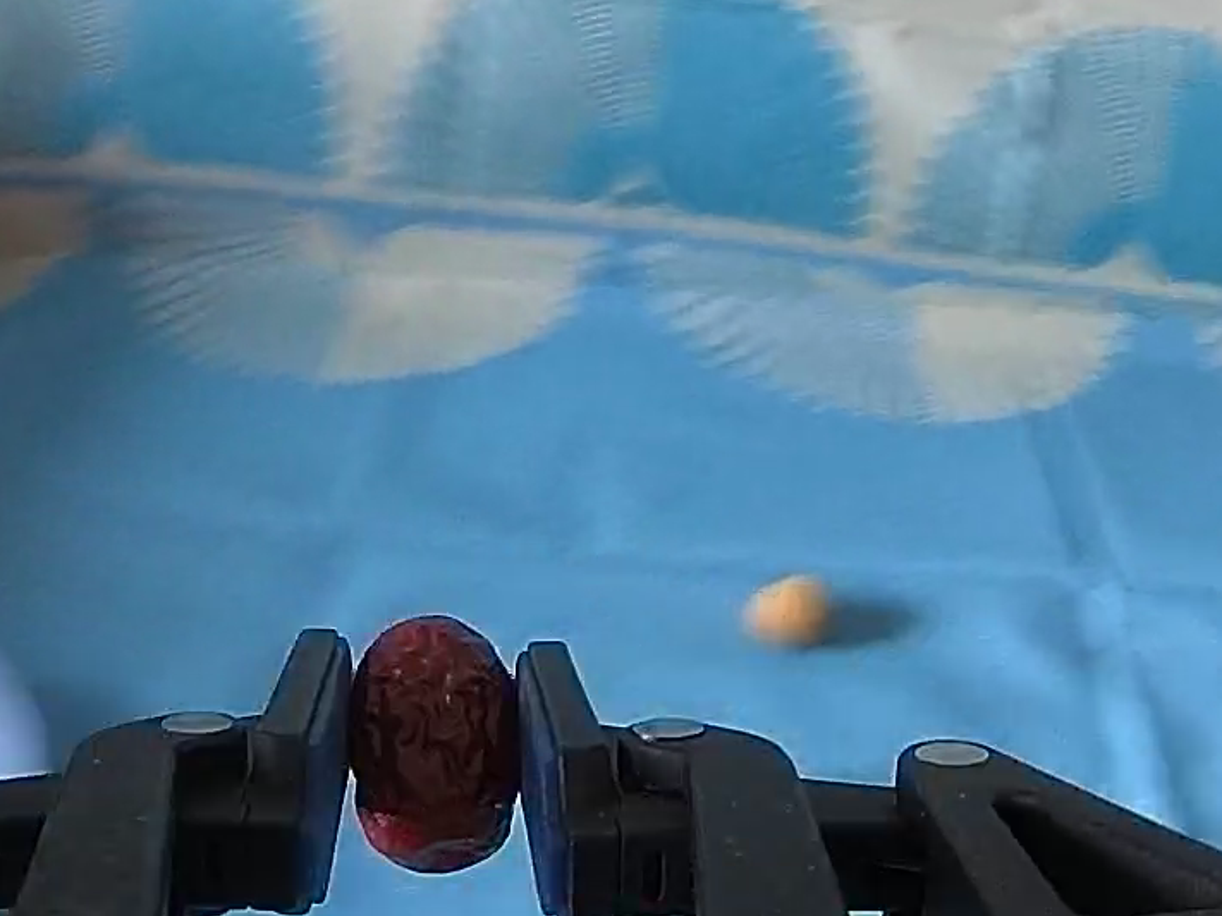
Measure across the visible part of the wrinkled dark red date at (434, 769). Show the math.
Real size ≈ 2.7 cm
Endpoints: (434, 616), (434, 873)
Apparent size = 873 − 616 = 257 px
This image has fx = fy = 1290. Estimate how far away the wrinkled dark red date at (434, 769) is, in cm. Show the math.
Distance from the camera = focal length × real size ÷ apparent size = 1290 × 2.7 ÷ 257 = 13.6 cm
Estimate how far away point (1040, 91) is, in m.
0.657
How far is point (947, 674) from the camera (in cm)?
44.9
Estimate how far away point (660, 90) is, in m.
0.698
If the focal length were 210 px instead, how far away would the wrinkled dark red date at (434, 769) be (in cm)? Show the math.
Distance from the camera = focal length × real size ÷ apparent size = 210 × 2.7 ÷ 257 = 2.2 cm
